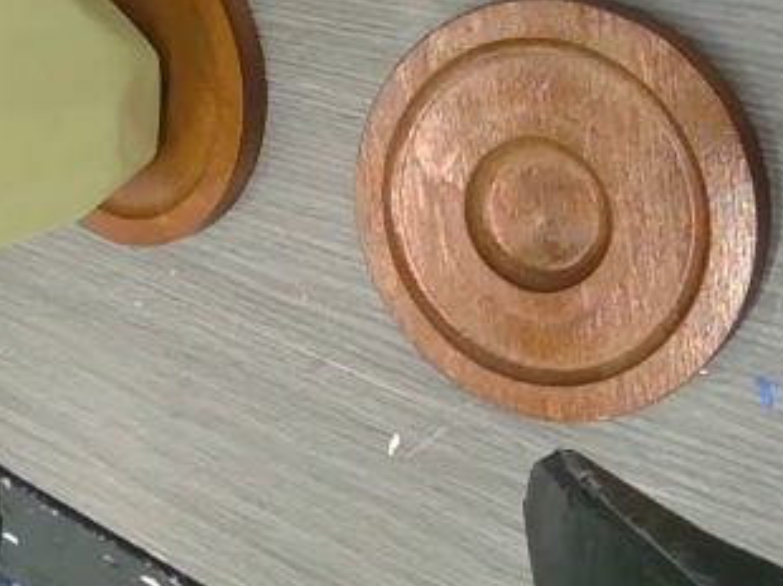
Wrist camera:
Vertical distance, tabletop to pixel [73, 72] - 2.1 in
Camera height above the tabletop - 10.3 in
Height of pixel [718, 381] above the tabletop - 0.0 in
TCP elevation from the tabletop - 6.3 in
